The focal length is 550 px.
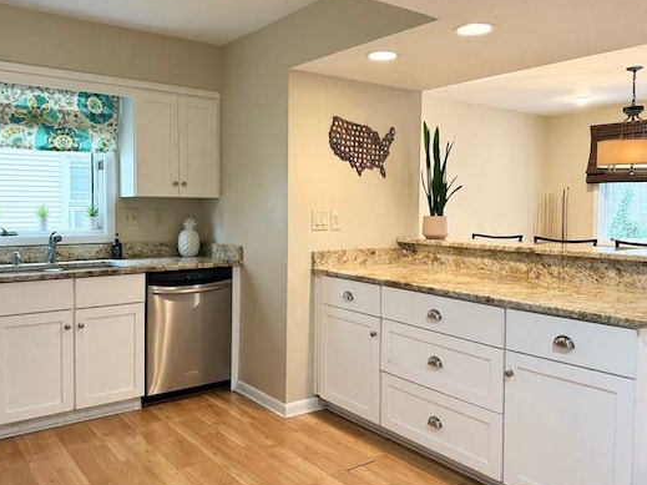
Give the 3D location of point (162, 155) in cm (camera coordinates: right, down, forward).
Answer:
(-106, -58, 356)

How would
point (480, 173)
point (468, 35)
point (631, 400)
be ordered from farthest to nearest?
point (480, 173)
point (468, 35)
point (631, 400)

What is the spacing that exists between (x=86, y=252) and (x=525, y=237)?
5.33 metres

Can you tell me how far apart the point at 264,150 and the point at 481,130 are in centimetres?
379

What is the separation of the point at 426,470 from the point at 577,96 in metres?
4.56

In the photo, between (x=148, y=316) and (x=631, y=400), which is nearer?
(x=631, y=400)

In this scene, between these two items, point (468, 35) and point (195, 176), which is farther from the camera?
point (195, 176)

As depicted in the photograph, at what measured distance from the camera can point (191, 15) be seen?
10.2ft

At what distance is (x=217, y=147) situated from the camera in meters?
3.77

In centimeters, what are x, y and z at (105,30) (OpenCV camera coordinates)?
(-134, -130, 328)

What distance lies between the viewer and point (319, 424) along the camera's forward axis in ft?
10.3

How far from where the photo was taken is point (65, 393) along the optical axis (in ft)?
9.81

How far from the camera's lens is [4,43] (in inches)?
117

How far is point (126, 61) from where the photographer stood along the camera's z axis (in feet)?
11.1

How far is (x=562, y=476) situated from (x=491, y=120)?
5.04 meters

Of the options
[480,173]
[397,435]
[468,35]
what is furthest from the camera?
[480,173]

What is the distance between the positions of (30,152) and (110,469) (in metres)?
2.05

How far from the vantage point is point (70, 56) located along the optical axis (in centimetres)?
318

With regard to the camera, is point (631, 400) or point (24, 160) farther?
point (24, 160)

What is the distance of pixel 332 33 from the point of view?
9.15ft

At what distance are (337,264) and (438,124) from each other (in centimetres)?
311

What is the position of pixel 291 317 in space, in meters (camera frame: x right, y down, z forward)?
(-0.19, 0.44, 3.25)

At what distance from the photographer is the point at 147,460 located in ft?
8.66
